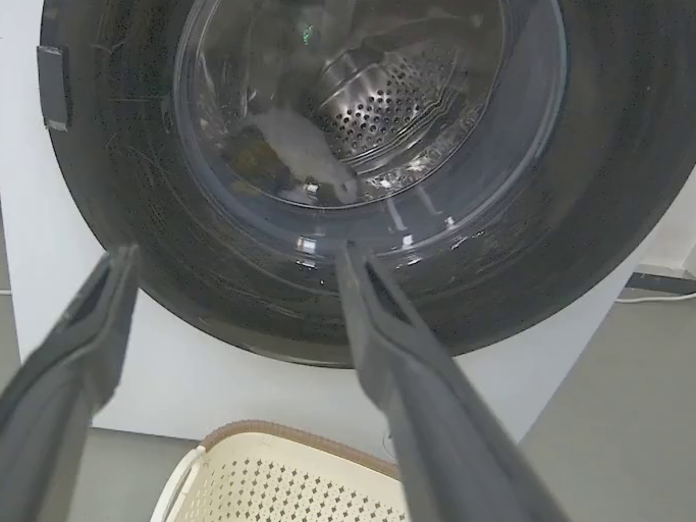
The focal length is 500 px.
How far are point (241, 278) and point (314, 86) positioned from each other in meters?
0.186

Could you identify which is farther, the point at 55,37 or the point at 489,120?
the point at 489,120

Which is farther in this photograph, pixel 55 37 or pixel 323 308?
pixel 323 308

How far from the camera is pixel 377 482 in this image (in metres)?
0.541

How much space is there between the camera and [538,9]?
1.307 ft

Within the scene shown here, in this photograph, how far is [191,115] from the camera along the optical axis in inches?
16.22

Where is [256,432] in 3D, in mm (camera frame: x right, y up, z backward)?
(-97, -180, -523)

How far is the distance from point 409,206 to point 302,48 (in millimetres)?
181

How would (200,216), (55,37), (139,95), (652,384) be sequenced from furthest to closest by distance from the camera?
(652,384)
(200,216)
(139,95)
(55,37)

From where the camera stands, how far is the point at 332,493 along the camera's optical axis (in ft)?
1.840

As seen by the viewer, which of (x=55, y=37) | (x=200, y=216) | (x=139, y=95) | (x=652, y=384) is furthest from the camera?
(x=652, y=384)

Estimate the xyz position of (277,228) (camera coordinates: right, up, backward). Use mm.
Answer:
(-70, 31, -485)

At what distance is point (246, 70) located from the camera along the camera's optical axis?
41.4 centimetres

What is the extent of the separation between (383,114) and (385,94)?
0.019m

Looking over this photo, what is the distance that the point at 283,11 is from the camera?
389 millimetres

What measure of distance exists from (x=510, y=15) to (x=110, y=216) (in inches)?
14.33

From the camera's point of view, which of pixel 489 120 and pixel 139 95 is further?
pixel 489 120

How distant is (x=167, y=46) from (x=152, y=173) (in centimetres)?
10.5

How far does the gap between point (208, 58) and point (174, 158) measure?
8.9cm

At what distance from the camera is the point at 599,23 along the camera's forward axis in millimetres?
377

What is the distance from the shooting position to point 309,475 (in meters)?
0.555

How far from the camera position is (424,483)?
0.066 metres

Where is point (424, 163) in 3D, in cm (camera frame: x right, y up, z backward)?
(6.9, 9.2, -48.6)
